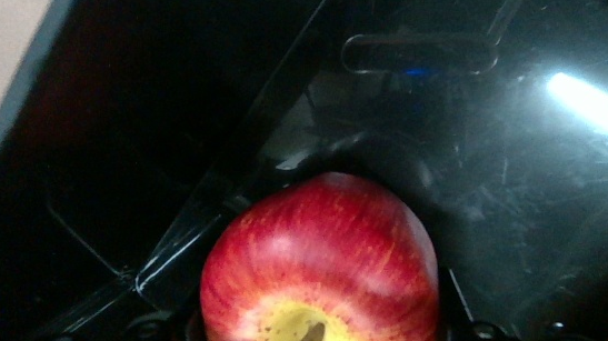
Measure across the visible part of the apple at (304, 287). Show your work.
True size ~ 6.7 cm
Opposite edges: (200, 287), (438, 287)
Size in pixels = 438 - 200 = 238 px
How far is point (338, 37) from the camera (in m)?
0.157
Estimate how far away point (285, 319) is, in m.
0.114
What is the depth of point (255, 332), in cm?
11.3
